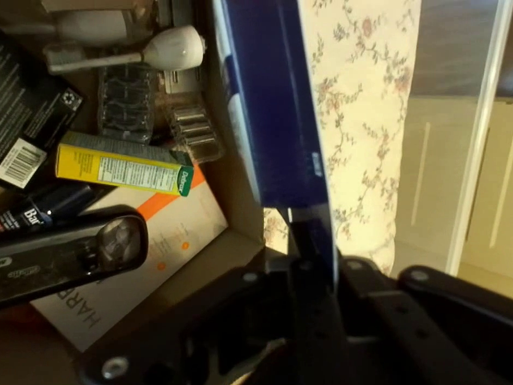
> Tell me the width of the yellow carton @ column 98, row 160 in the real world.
3.7 centimeters
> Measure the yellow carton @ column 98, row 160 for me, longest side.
10.7 centimeters
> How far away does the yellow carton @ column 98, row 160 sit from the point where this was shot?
30.9 centimeters
